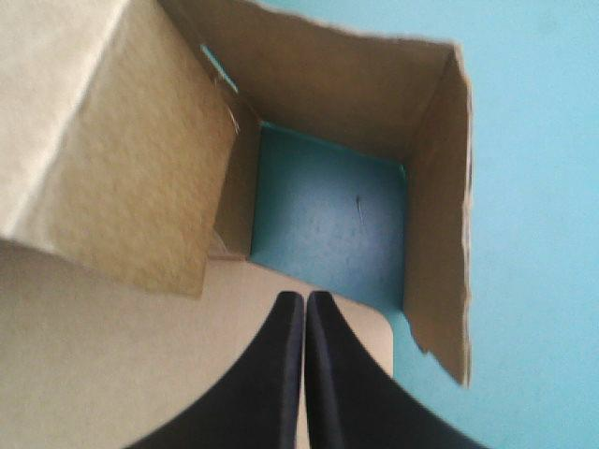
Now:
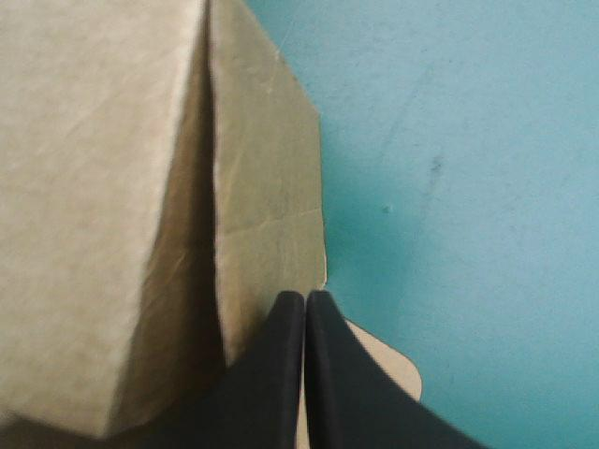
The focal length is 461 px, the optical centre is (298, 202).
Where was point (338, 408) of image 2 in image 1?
on the gripper
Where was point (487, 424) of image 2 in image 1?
out of view
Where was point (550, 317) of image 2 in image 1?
out of view
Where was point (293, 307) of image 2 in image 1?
on the gripper
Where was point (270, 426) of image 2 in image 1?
on the gripper
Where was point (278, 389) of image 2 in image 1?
on the gripper
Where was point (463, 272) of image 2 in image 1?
out of view
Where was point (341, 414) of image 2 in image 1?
on the gripper
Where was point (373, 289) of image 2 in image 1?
out of view
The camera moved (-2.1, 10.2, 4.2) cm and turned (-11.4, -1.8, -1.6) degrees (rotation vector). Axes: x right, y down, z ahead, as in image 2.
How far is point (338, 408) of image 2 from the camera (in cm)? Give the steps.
Match in image 1: it moves with the camera, so can't triangulate
Estimated depth ≈ 7.0 cm
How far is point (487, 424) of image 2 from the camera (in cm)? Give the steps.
Match in image 1: out of view, so can't triangulate
Estimated depth ≈ 26.4 cm
